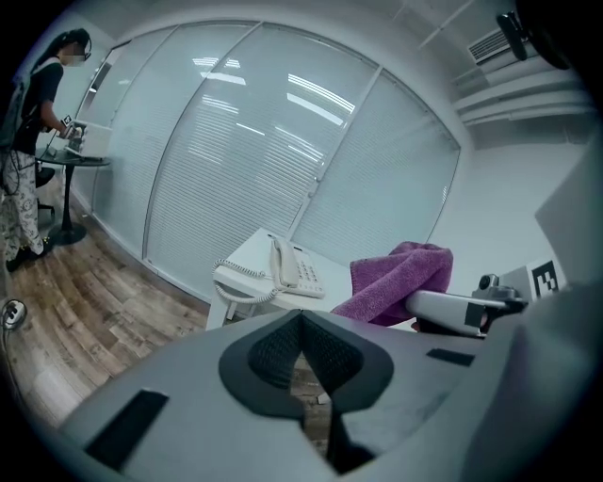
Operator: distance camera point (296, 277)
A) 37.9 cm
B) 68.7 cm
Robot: A
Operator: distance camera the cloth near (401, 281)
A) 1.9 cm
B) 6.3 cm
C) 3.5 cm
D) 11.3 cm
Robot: D
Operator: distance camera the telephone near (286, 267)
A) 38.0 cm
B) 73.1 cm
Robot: A
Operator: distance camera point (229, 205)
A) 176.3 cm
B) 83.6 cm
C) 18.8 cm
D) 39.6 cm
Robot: B
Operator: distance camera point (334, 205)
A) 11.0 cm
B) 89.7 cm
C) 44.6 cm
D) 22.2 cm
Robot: B
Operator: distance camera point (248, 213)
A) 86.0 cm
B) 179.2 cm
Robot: A
